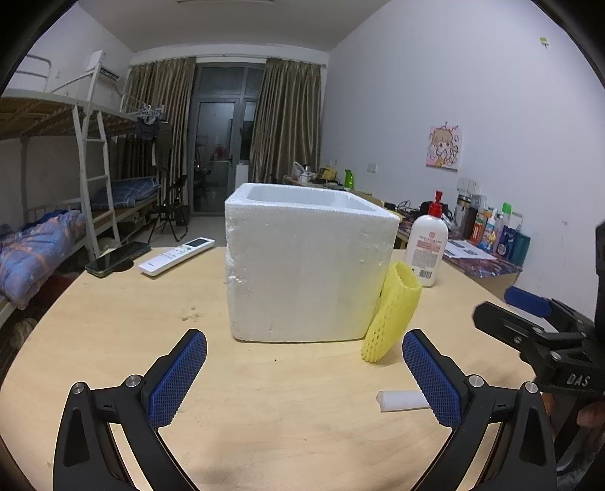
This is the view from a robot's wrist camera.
Prompt: Could you estimate how far the spot at (500, 275) is from the camera?
[A] 58.5 centimeters [B] 192.6 centimeters [C] 106.1 centimeters
Response: A

Prompt: Could you tell me how far apart the spot at (118, 236) and the white foam box seen at (303, 272) really are?
[A] 42.5 centimeters [B] 120.3 centimeters [C] 71.5 centimeters [D] 202.5 centimeters
Response: D

Prompt: Tell me: the desk seen at (125, 321) or the spot at (186, 112), which is nearer the camera?
[A] the desk seen at (125, 321) [B] the spot at (186, 112)
Response: A

Prompt: Tell me if the white foam box seen at (303, 272) is nearer to the camera than 13 centimeters.
[A] Yes [B] No
Response: B

Prompt: Guess how far the spot at (454, 306) is from the lens.
[A] 75.2 centimeters [B] 38.0 centimeters
Response: B

